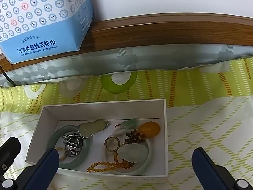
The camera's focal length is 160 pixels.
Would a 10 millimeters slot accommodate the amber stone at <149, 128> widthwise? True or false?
False
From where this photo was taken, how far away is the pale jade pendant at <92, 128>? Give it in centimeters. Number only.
23.5
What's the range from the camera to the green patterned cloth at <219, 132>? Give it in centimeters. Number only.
19.2
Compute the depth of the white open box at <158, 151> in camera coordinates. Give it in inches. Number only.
7.9
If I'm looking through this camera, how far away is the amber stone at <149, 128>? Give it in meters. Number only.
0.209
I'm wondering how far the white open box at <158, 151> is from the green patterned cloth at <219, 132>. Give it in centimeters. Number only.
8.9
